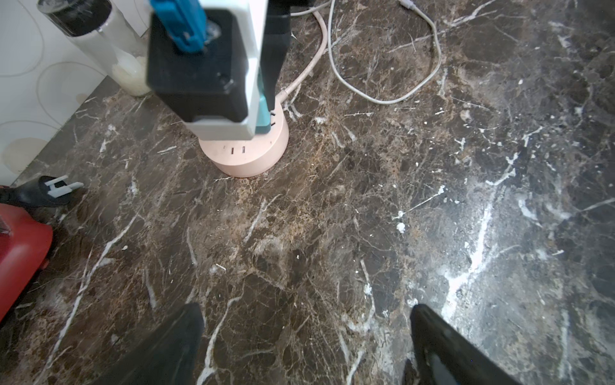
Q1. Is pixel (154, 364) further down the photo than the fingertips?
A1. Yes.

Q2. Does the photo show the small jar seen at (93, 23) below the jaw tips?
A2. No.

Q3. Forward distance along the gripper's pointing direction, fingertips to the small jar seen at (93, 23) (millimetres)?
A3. Estimated 232 millimetres.

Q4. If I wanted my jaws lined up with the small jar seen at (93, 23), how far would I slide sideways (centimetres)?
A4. 23.7 centimetres left or so.

